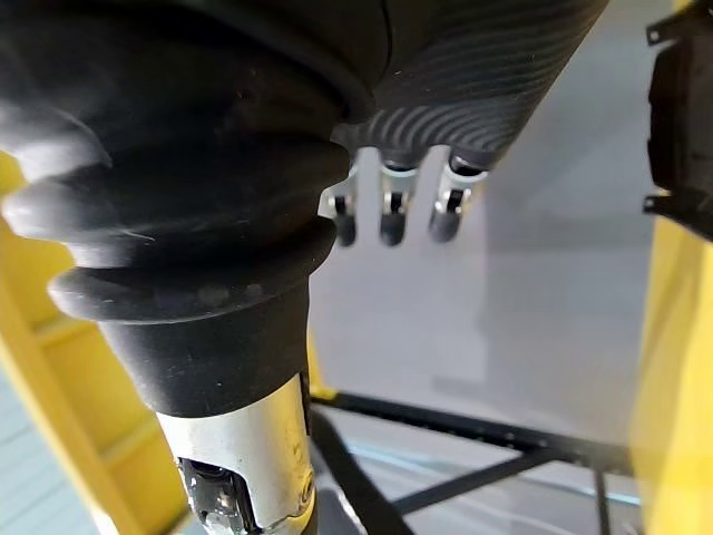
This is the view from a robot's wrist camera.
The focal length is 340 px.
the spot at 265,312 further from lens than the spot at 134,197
Yes.
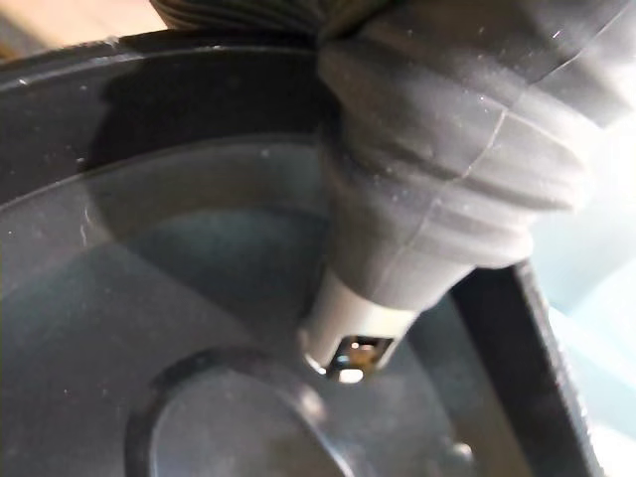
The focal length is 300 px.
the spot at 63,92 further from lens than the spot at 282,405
No.
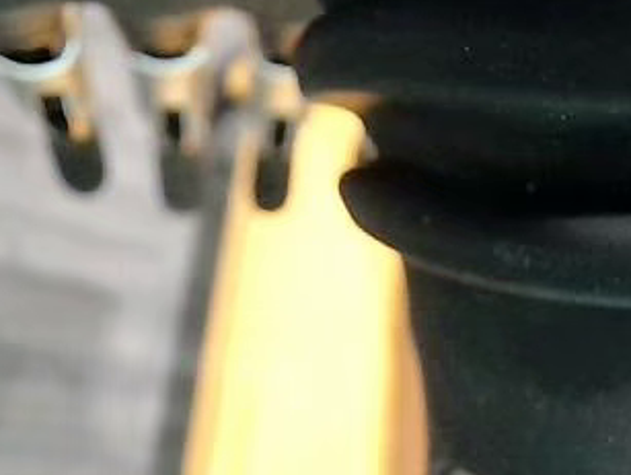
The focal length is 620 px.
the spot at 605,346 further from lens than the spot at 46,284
No.
